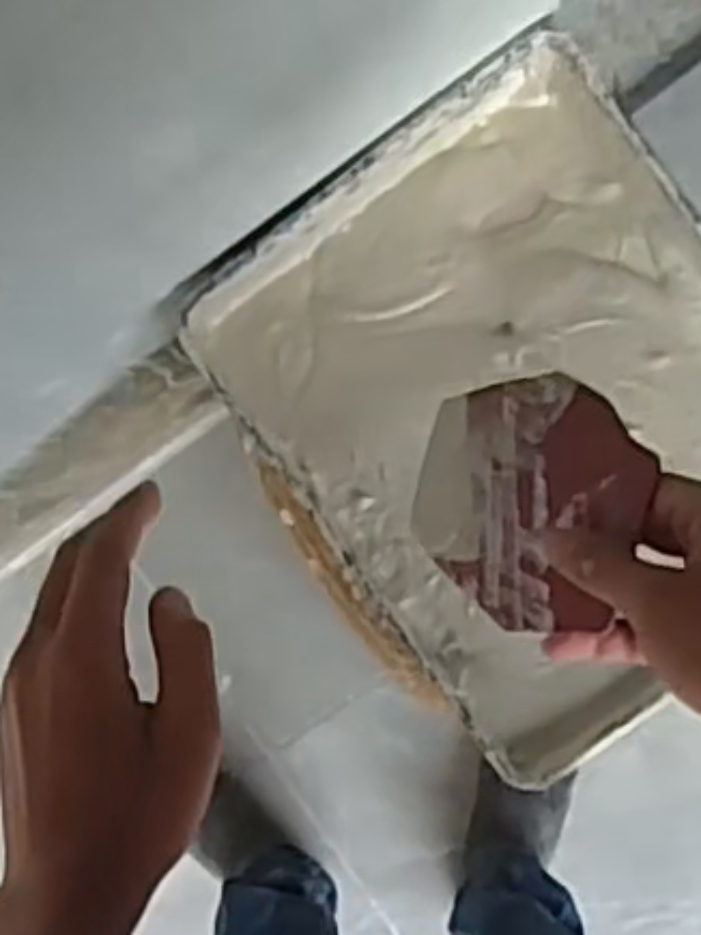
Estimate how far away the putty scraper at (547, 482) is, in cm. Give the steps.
Edges: (541, 374), (539, 635)
Actual size: about 10.3 cm
Size in pixels = sqrt((541 - 539)^2 + (635 - 374)^2) = 261 px
Focal length: about 1280 px
Distance from the camera = focal length * actual size / size in pixels = 1280 * 10.3 / 261 = 50.5 cm
